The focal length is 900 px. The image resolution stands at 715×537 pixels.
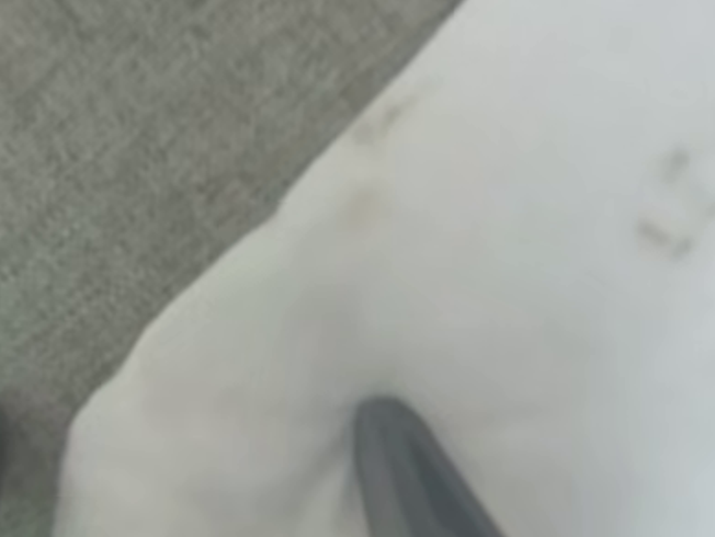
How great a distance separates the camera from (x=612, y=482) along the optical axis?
4.07 inches

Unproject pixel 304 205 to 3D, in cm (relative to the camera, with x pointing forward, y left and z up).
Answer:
(9.1, 0.6, 0.6)

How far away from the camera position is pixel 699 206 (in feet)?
0.323

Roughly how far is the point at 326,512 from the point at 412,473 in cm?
1.3

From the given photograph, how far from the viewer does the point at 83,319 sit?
8.6 cm

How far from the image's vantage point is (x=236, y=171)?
8.6 centimetres

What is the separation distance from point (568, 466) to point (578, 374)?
0.035 ft

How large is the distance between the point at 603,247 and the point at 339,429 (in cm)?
3.3

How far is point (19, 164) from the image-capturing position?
8.2 cm

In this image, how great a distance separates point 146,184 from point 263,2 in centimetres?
2.0

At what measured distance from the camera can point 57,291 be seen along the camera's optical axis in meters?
0.085

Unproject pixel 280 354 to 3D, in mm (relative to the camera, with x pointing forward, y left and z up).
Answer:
(93, 8, -9)

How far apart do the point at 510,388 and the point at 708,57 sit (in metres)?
0.038

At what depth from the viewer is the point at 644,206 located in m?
0.098

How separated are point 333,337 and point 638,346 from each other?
0.108 ft

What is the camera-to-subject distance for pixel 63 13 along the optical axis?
0.266 feet

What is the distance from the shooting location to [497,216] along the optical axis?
9.6 cm

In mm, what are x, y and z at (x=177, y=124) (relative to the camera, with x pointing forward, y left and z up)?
(84, 17, 14)
